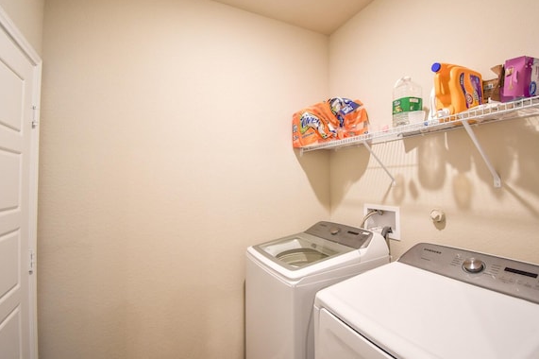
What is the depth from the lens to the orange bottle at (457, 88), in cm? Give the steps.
Edge pixels: (433, 88), (483, 88)
Real size across the view ~ 22.5 cm
Apparent size = 483 - 433 = 50 px
Focal length ~ 230 px
Depth = focal length * real size / apparent size = 230 * 22.5 / 50 = 103.5 cm
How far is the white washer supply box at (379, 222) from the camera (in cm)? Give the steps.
Edge pixels: (363, 224), (400, 224)
Real size across the view ~ 26.1 cm
Apparent size = 400 - 363 = 37 px
Depth = focal length * real size / apparent size = 230 * 26.1 / 37 = 162.2 cm
